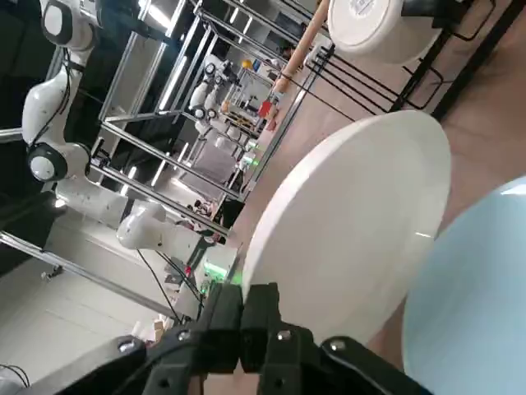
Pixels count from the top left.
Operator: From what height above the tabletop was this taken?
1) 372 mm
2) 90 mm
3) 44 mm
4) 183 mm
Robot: 4
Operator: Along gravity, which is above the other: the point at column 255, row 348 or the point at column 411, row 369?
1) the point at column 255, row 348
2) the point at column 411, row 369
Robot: 1
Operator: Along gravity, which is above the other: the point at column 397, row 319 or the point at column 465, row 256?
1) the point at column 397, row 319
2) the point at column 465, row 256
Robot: 2
